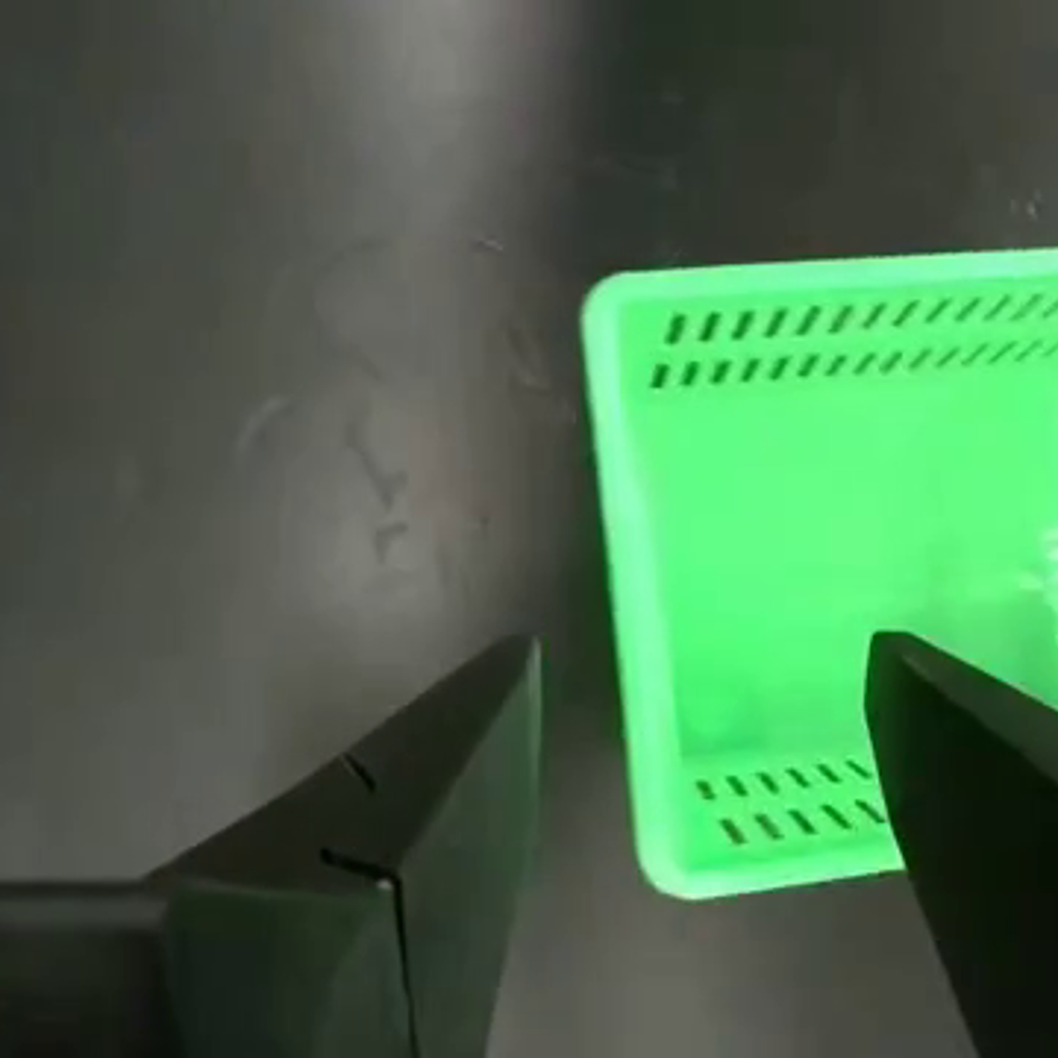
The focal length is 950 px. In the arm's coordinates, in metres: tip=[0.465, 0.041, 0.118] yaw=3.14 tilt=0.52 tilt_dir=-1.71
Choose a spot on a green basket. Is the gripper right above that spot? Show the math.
Green basket: pixel (991, 454)
Where the gripper would land: (669, 677)
Gap right in the picture ≈ 0.089 m
Gap up in the picture ≈ 0.056 m
Picture right, in the arm's axes = (cos(yaw), sin(yaw)) = (cos(3.14), sin(3.14)) = (-1.000, 0.002)
Picture up, in the arm's axes = (-sin(yaw), cos(yaw)) = (-0.002, -1.000)
Move = gap right × picture right + gap up × picture up = 0.089 × (-1.000, 0.002) + 0.056 × (-0.002, -1.000) = (-0.089, -0.056) m
New position = tip + move = (0.465, 0.041) + (-0.089, -0.056) = (0.376, -0.015) m
Length of the move = √((-0.089)² + (-0.056)²) = 0.105 m
Lined up (within 0.02 m)? 0.105 ≥ 0.02, so no
